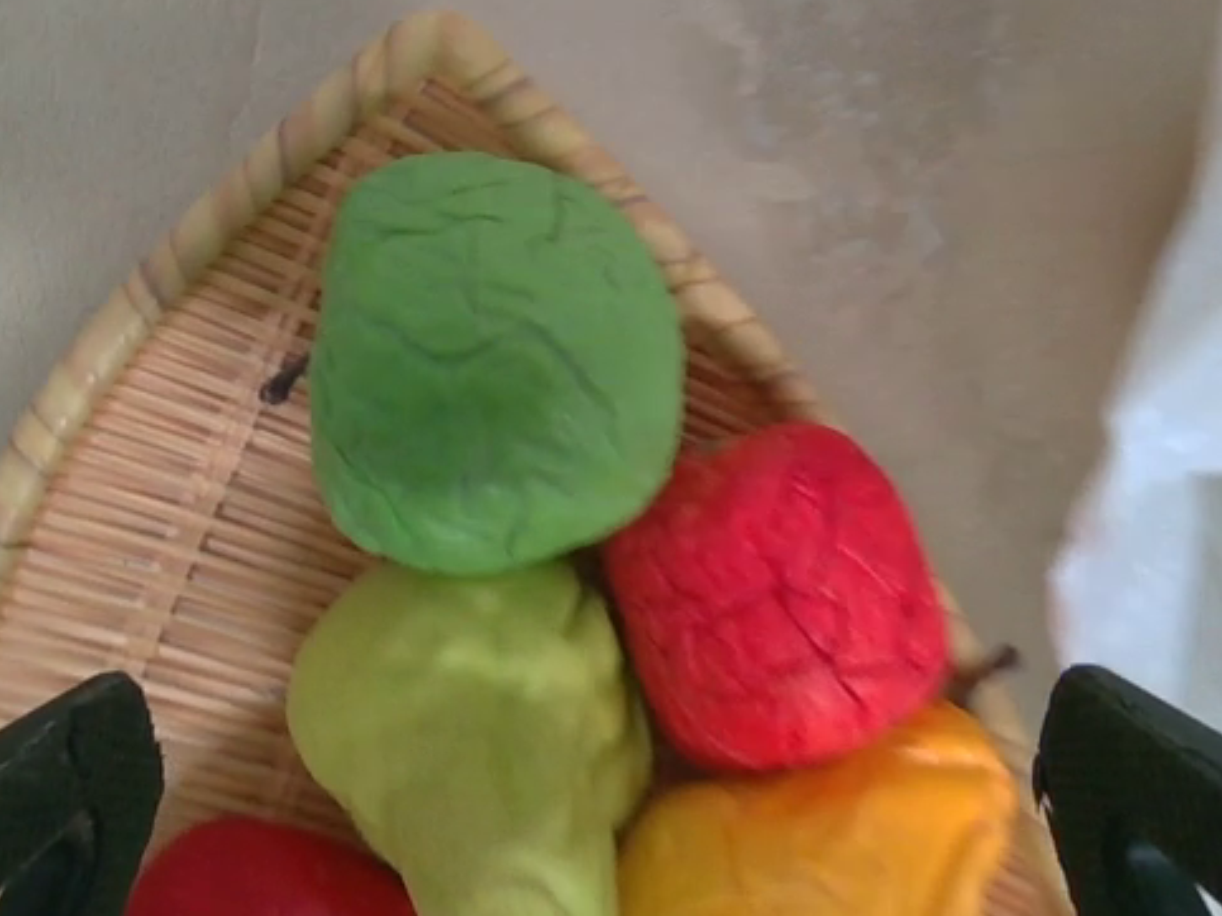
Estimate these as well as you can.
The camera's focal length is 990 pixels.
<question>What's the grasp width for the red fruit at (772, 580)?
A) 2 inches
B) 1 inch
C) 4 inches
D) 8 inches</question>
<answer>A)</answer>
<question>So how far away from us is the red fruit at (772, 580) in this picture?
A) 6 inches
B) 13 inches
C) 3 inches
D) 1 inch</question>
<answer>A)</answer>
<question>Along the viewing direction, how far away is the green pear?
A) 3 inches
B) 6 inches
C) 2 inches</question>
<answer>B)</answer>
